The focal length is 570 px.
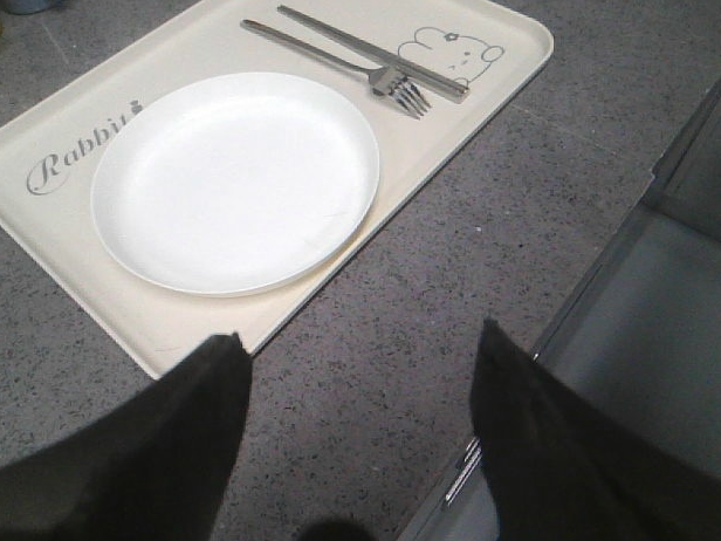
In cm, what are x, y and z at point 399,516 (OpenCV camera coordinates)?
(1.8, 11.5, 27.6)

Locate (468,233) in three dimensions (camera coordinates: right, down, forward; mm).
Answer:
(67, -23, 354)

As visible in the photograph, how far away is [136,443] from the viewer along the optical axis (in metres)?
0.077

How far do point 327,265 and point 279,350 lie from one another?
0.058 meters

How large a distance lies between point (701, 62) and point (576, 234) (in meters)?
0.189

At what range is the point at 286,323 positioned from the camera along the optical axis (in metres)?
0.331

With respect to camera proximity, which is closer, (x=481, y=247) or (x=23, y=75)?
(x=481, y=247)

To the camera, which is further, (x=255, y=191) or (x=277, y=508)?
(x=255, y=191)

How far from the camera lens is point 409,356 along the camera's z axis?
0.316m

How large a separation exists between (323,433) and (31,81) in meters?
0.376

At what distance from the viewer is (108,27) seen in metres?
0.491

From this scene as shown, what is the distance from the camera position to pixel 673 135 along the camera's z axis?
0.383 meters

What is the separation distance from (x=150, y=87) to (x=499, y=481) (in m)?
0.424

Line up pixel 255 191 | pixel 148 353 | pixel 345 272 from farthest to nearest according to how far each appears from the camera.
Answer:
pixel 255 191, pixel 345 272, pixel 148 353

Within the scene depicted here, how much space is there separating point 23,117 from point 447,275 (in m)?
0.328

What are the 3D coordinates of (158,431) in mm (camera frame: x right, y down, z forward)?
(-28, 22, 81)

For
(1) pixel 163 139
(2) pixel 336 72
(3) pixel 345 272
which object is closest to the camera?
(3) pixel 345 272

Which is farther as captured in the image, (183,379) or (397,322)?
(397,322)

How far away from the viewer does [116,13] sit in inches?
19.70

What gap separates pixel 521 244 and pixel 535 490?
270mm

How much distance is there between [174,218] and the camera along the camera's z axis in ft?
1.217

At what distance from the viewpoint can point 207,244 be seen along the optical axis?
358mm

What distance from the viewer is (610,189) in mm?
364
